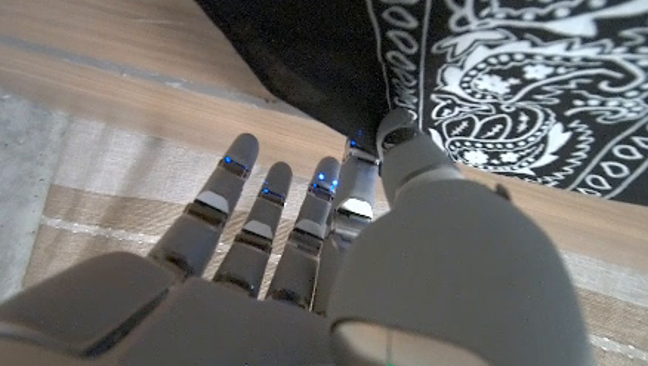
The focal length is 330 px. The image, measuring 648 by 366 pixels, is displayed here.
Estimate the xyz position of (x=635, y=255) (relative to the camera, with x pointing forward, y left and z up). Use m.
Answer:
(0.327, -0.317, -0.069)

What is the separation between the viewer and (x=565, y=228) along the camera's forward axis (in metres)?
0.304

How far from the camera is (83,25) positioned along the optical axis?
18.5 cm

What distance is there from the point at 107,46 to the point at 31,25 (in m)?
0.046

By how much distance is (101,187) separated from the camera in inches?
19.82

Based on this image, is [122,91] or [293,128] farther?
[122,91]

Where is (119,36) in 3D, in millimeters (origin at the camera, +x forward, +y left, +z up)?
(185, 109, 71)

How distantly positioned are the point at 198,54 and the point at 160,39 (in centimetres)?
1.9

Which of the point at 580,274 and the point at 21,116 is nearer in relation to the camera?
the point at 580,274

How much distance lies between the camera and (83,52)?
8.97 inches

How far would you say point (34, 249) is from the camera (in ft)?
1.646

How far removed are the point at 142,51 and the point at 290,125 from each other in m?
0.098

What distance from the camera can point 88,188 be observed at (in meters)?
0.505

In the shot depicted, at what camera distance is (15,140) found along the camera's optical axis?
1.583 ft

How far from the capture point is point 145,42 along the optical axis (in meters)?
0.182

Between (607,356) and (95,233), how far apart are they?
2.337 feet

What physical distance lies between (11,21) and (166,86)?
8.7 centimetres

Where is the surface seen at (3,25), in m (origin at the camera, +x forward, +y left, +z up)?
(0.221, 0.203, 0.090)

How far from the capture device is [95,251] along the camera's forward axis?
488mm

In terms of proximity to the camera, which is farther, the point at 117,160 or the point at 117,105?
the point at 117,160

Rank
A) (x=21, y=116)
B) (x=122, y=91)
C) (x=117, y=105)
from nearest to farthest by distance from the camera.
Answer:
(x=122, y=91) < (x=117, y=105) < (x=21, y=116)

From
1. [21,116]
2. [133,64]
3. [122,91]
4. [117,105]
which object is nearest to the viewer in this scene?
[133,64]

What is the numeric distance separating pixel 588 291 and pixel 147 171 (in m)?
0.621
